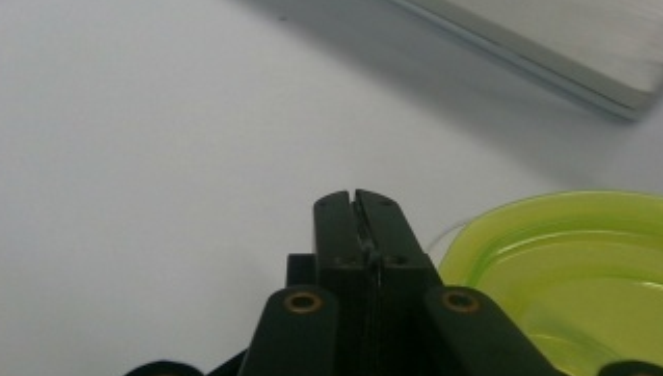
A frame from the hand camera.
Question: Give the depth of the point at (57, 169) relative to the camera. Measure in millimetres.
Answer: 200 mm

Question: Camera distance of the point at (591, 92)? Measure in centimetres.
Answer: 18.9 cm

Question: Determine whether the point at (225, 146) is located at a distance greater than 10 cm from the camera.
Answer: yes

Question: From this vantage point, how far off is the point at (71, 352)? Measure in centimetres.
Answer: 16.1 cm

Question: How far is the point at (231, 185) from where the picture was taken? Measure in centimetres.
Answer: 18.9 cm

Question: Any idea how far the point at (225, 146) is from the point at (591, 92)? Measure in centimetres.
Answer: 15.4 cm

